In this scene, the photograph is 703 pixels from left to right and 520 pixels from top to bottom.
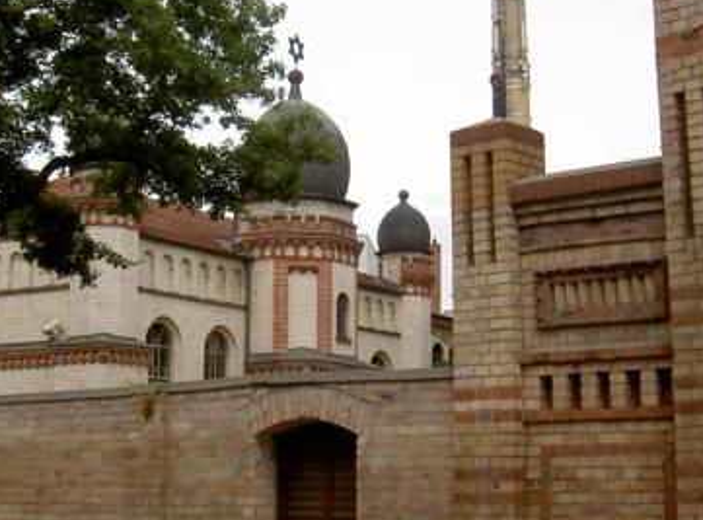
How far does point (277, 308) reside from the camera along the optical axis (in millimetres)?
36114

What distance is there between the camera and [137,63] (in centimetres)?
1633

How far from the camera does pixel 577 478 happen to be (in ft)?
31.3

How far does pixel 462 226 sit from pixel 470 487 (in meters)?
2.03

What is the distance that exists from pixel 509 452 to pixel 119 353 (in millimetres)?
21274

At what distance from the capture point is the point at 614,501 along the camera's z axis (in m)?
9.37

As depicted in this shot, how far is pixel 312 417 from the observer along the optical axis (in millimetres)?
11163

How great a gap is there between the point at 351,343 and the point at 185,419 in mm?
25542

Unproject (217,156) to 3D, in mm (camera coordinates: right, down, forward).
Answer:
(-1894, -1455, 18246)

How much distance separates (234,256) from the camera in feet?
118

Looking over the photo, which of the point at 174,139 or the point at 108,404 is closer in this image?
the point at 108,404

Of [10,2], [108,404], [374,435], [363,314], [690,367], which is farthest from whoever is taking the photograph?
[363,314]

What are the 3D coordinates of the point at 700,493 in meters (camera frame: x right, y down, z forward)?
(2.34, 1.57, 8.79)

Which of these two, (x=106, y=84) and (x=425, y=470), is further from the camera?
(x=106, y=84)

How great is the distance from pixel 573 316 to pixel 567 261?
1.36ft

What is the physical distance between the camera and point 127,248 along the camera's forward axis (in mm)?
31605

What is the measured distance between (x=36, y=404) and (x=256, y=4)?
7174 millimetres

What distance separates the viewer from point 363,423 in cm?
1078

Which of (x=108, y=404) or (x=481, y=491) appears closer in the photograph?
(x=481, y=491)

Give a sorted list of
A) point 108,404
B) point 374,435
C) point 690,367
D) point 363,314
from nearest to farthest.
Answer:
point 690,367
point 374,435
point 108,404
point 363,314

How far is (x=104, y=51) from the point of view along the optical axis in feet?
54.0

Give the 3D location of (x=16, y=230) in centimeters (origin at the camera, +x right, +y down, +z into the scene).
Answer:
(-490, -43, 1891)

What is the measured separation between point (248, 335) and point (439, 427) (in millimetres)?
26107
